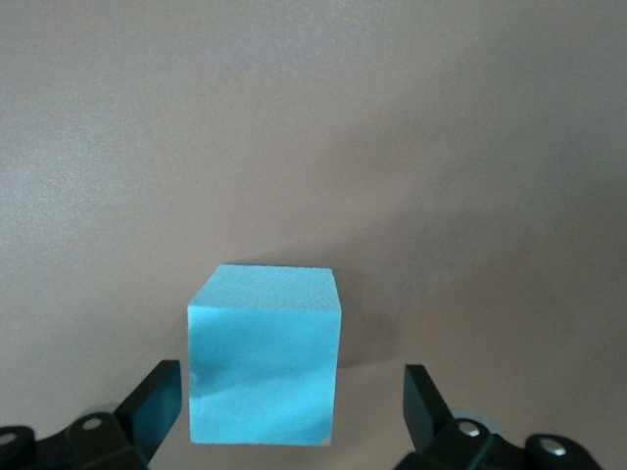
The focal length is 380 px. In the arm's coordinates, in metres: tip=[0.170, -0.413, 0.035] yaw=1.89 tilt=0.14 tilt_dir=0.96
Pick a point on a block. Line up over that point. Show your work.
Block: pixel (265, 353)
Where the gripper would land: (292, 382)
Offset right in the image ≈ -0.010 m
Offset up in the image ≈ 0.022 m
Image right, in the arm's axes = (cos(yaw), sin(yaw)) = (cos(1.89), sin(1.89)) = (-0.314, 0.949)
Image up, in the arm's axes = (-sin(yaw), cos(yaw)) = (-0.949, -0.314)
Move = offset right · image right + offset up · image up = -0.010 · (-0.314, 0.949) + 0.022 · (-0.949, -0.314) = (-0.018, -0.016) m
Target = tip + move = (0.170, -0.413) + (-0.018, -0.016) = (0.152, -0.429) m
Distance to move = √((-0.018)² + (-0.016)²) = 0.024 m
Lined up before moving (within 0.02 m)? 0.024 ≥ 0.02, so no
